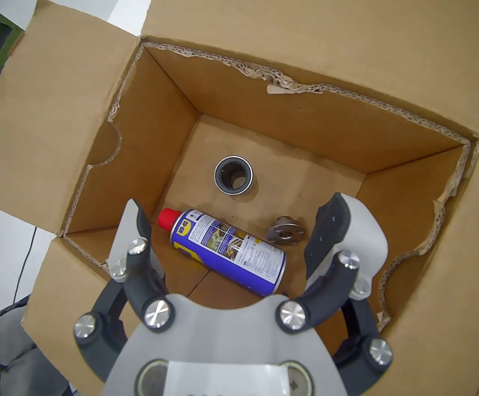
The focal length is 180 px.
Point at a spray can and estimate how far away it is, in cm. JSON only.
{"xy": [245, 259], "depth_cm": 22.6}
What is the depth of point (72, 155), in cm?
17.6
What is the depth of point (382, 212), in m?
0.175
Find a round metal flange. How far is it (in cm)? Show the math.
Pixel: (285, 231)
Opposite edges: (278, 244), (295, 220)
Span in the image = sqrt((295 - 278)^2 + (244 - 220)^2) = 29 px
Actual span: about 4.4 cm
Distance from the camera = focal length * actual span / span in the image = 180 * 4.4 / 29 = 27.3 cm
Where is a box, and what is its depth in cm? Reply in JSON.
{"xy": [345, 96], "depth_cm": 12.5}
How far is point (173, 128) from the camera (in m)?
0.276
